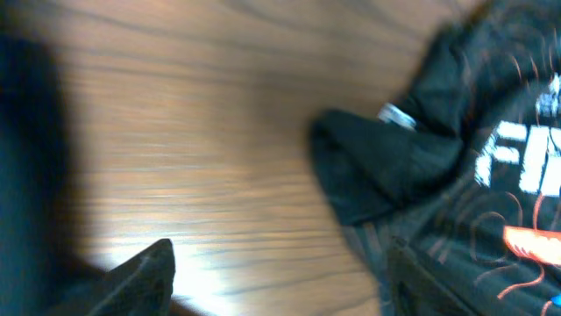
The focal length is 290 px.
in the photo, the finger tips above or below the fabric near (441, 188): Below
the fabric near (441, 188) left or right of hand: Right
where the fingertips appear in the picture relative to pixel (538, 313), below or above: Above
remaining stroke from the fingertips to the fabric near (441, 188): 12 centimeters
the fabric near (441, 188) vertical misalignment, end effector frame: 4 centimeters down
